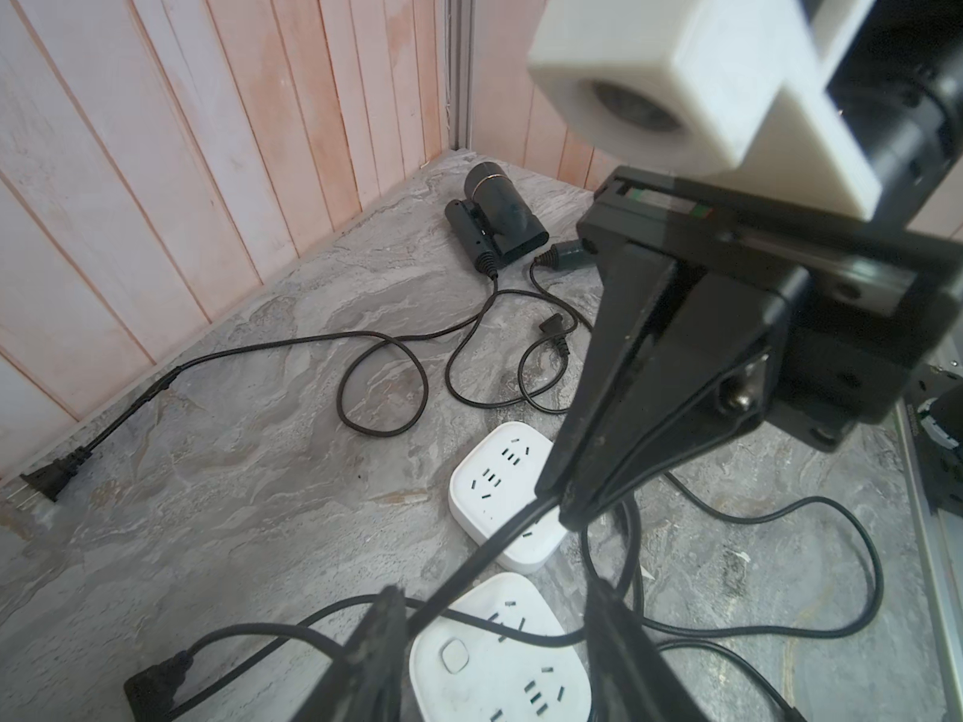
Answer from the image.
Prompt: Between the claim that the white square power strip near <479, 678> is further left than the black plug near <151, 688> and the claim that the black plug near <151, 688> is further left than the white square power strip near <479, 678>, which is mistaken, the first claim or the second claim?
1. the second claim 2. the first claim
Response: 2

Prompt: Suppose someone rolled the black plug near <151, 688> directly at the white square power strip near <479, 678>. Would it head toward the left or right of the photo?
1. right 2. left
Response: 1

